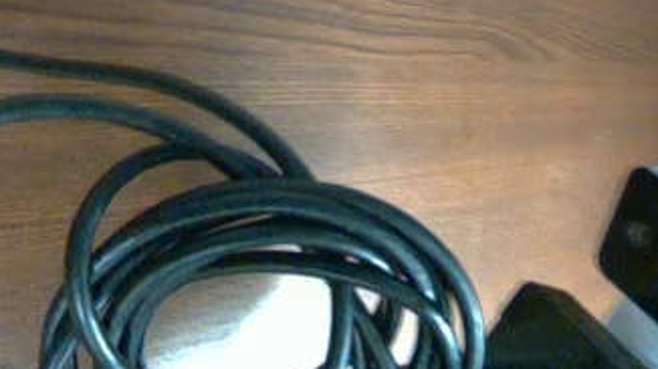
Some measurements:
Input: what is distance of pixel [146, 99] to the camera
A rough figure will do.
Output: 28 centimetres
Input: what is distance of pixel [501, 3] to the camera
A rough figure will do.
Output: 45 centimetres
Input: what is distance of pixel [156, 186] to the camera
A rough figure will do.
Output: 28 centimetres
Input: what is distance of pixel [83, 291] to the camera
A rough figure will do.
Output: 14 centimetres
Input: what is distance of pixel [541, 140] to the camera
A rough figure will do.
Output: 51 centimetres
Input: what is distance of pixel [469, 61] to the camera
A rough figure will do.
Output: 43 centimetres
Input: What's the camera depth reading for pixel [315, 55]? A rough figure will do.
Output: 34 centimetres
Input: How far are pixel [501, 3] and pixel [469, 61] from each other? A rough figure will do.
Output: 5 centimetres
